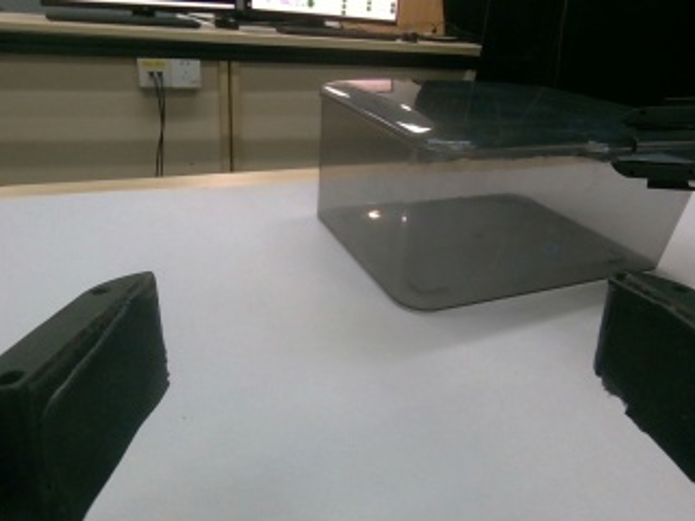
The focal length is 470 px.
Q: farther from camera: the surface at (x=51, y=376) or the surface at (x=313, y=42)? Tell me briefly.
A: The surface at (x=313, y=42), by depth.
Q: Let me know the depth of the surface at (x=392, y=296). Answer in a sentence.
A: The camera is 28.8 cm from the surface at (x=392, y=296).
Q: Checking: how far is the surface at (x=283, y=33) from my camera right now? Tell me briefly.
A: Approximately 155.7 cm.
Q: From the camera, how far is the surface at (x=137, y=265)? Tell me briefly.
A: 30.0 cm from the camera.
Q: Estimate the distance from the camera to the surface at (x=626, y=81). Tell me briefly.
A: 140.1 cm, roughly.
